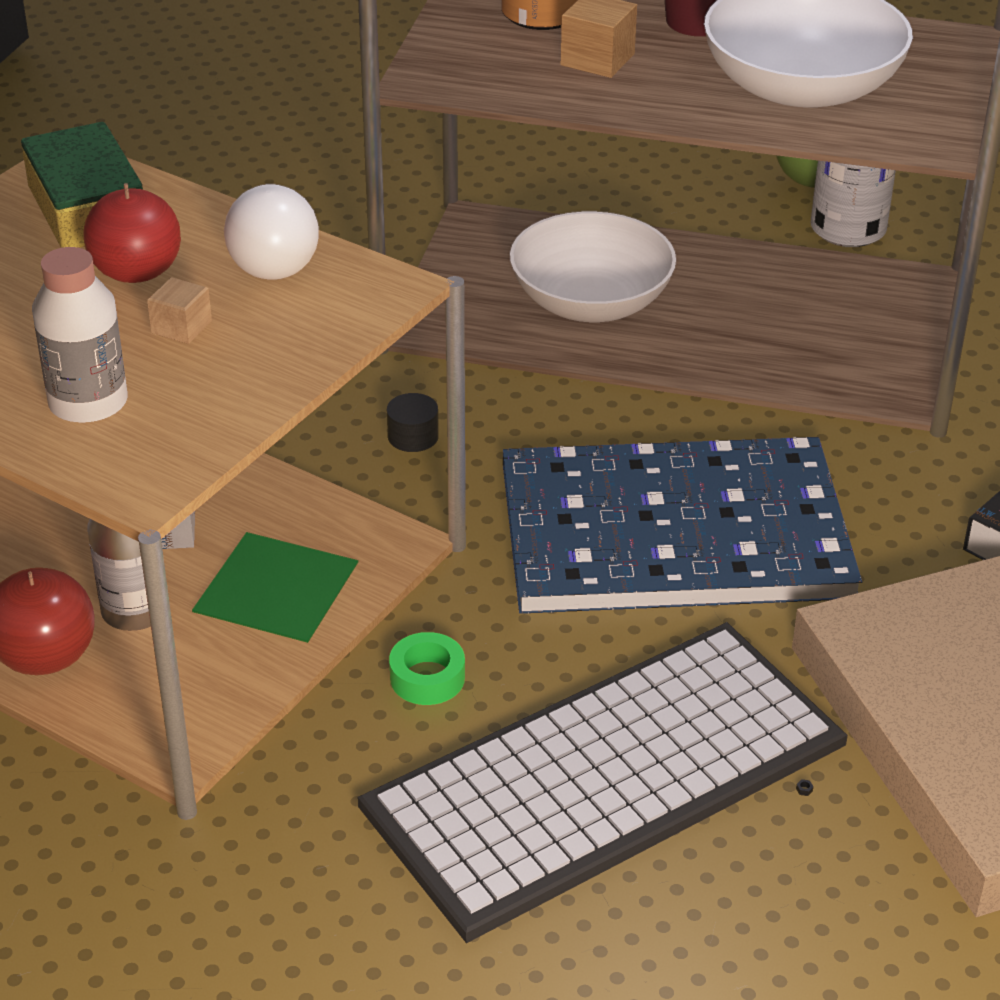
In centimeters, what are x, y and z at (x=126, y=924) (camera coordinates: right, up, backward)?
(-22.9, -26.0, -127.1)

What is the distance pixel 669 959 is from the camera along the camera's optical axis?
1.25 meters

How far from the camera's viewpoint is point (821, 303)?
177.5 centimetres

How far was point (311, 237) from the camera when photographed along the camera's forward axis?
1.36 m

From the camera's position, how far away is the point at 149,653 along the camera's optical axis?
144.0 centimetres

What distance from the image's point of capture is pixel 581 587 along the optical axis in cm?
148.2

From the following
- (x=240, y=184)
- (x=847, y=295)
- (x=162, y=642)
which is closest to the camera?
(x=162, y=642)

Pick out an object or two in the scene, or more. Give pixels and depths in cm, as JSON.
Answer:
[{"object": "cube", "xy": [179, 310], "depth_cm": 131.5}, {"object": "bowl", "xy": [808, 47], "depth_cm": 162.7}]

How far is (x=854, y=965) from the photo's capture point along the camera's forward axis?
1.25 m

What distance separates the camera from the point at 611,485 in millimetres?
1569

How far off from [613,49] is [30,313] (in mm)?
507

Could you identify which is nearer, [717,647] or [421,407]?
[717,647]

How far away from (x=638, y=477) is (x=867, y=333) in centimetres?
28.9

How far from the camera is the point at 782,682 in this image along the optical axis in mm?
1414

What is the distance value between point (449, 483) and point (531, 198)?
497 millimetres

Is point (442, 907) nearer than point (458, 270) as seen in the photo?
Yes

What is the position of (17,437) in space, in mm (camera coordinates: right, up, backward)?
(-292, 38, -1257)

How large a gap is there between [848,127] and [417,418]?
394 mm
